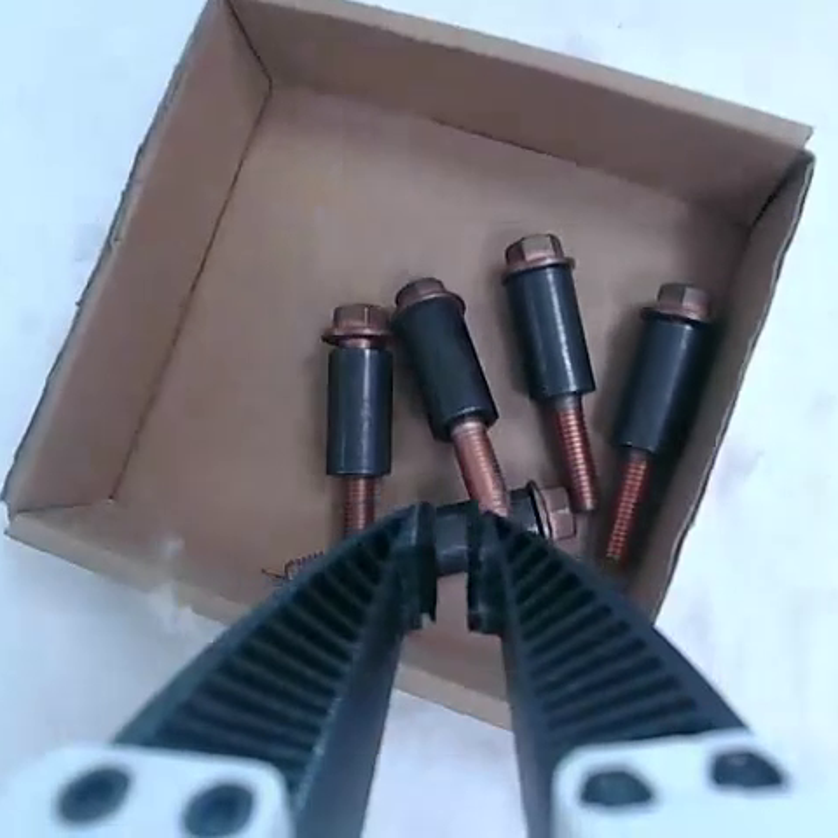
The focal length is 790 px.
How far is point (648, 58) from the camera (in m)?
0.231
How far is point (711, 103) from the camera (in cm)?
18.1
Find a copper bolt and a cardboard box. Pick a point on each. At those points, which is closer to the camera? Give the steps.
Copper bolt: at (636, 461), depth ≈ 19.9 cm
Cardboard box: at (337, 152), depth ≈ 23.5 cm
Compare the depths: 19.9 < 23.5
Closer: copper bolt
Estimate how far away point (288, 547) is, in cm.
22.0
